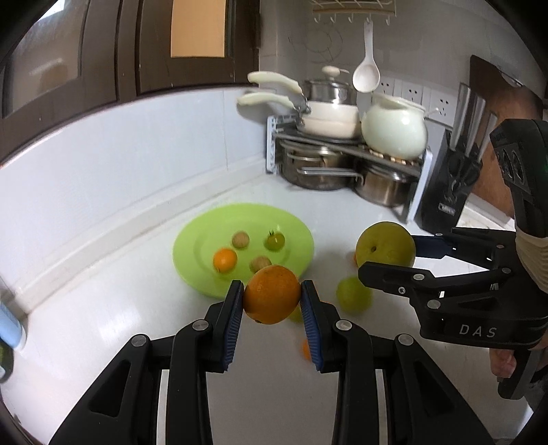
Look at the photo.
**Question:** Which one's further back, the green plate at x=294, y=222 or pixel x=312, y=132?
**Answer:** pixel x=312, y=132

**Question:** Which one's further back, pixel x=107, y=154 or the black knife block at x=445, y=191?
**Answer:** the black knife block at x=445, y=191

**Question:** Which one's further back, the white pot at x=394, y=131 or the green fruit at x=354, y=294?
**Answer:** the white pot

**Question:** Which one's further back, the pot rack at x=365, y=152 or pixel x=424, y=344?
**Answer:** the pot rack at x=365, y=152

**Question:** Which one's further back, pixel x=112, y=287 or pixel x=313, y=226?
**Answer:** pixel x=313, y=226

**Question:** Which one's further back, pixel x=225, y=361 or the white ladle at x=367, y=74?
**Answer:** the white ladle at x=367, y=74

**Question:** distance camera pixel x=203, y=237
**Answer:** 34.9 centimeters

